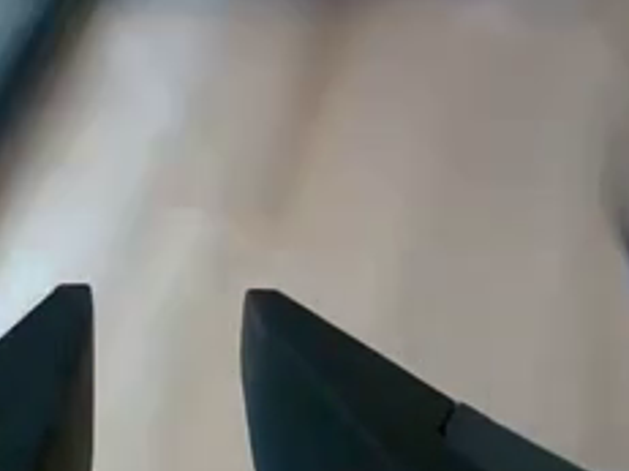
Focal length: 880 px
does the spot at (374, 63) exceed 800 millimeters in distance from the camera no
Which is at less depth: the spot at (584, 317) or the spot at (132, 151)? the spot at (584, 317)
Which one is more in the foreground, the spot at (358, 265) or the spot at (249, 17)? the spot at (358, 265)
Where along the depth axis is the spot at (270, 9), counting from the camera, in mm? approx. 402 millimeters
